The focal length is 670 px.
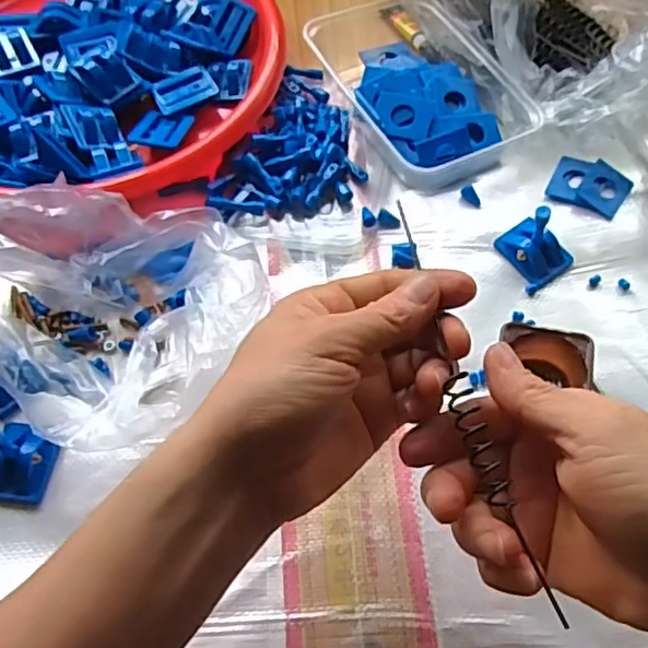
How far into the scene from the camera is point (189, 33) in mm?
539

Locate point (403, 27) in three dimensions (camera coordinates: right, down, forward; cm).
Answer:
(6.6, -23.6, 55.7)

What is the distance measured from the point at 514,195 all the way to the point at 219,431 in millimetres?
313

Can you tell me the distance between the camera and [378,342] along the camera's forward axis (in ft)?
0.877

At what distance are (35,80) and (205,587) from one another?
0.428 meters

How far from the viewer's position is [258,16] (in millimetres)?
545

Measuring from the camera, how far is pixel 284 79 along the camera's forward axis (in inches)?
20.82

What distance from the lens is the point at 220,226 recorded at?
0.413m

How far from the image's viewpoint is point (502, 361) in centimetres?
26.9

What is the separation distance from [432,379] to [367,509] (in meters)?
0.119

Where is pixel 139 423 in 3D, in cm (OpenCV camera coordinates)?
(-9.8, 5.5, 36.0)

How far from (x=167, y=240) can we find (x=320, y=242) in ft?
0.336

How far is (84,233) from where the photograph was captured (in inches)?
16.61

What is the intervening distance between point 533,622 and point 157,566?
19.4 cm

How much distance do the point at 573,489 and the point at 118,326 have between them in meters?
0.297

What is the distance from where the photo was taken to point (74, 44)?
0.530 metres

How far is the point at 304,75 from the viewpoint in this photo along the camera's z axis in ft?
1.752

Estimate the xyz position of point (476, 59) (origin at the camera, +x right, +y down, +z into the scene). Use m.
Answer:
(0.114, -0.191, 0.501)
